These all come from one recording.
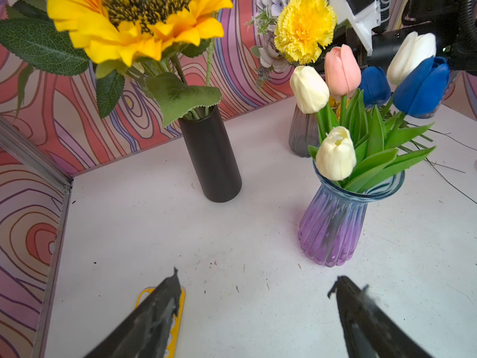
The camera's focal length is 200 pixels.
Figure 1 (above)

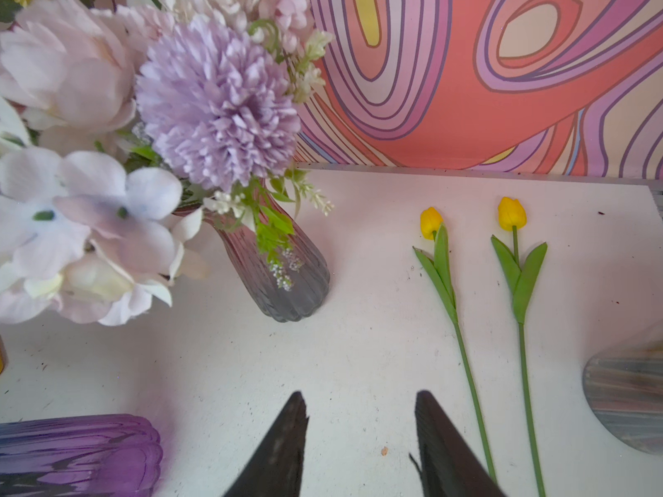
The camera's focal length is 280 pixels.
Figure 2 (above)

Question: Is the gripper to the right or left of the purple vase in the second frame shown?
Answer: right

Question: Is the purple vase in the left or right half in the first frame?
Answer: right

